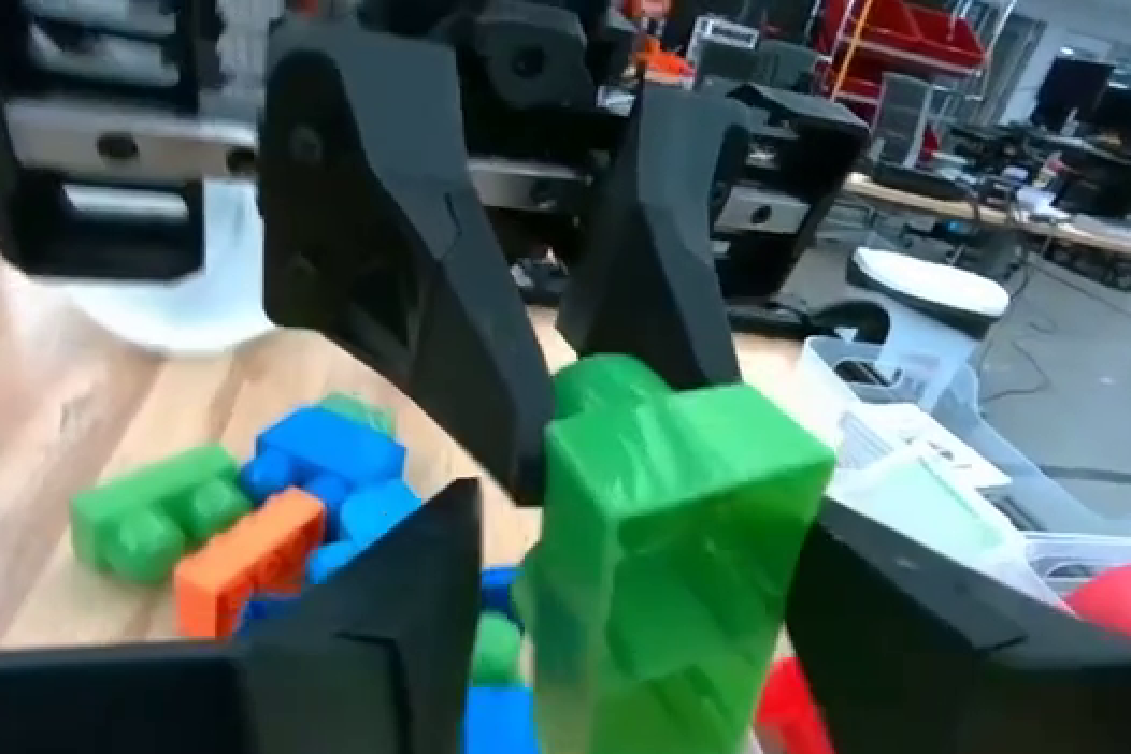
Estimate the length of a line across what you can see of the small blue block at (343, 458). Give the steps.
Actual span: about 7.1 cm
Edge pixels: (265, 429), (396, 478)
Apparent span = sqrt((396 - 265)^2 + (478 - 429)^2) = 140 px
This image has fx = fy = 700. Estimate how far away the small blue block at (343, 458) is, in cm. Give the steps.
Depth = focal length * actual span / apparent span = 700 * 7.1 / 140 = 35.5 cm
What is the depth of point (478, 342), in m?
0.098
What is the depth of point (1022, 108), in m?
4.357
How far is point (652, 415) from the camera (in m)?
0.088
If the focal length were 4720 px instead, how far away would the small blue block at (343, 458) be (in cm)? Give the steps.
Depth = focal length * actual span / apparent span = 4720 * 7.1 / 140 = 239.4 cm
